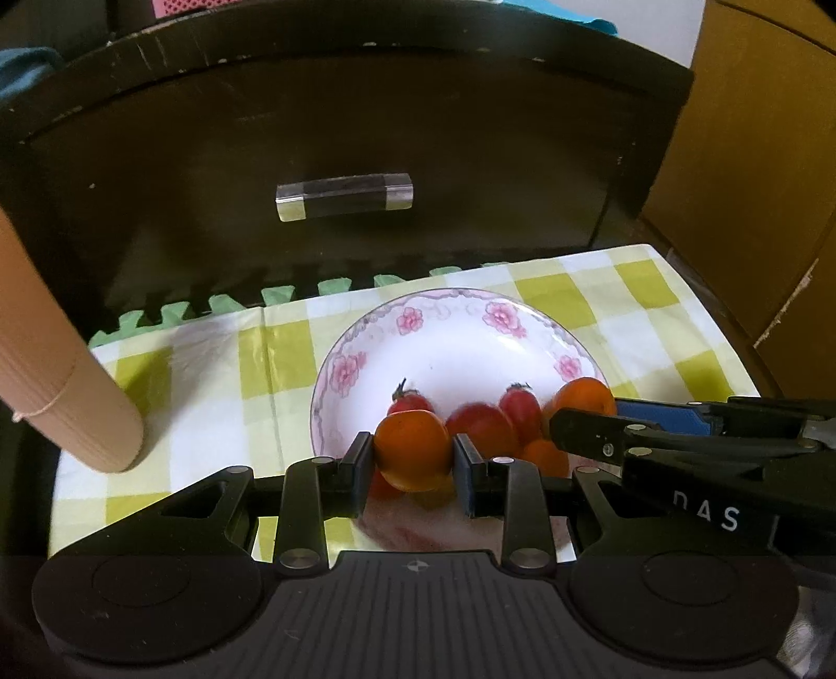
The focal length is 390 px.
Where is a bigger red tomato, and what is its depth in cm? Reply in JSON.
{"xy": [481, 426], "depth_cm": 19.6}
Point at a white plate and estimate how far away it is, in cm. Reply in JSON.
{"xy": [455, 345], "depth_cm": 26.5}
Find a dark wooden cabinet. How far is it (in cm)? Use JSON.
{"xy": [366, 131], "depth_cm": 21.4}
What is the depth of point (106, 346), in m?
0.248
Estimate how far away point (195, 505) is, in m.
0.075
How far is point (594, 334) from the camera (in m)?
0.290
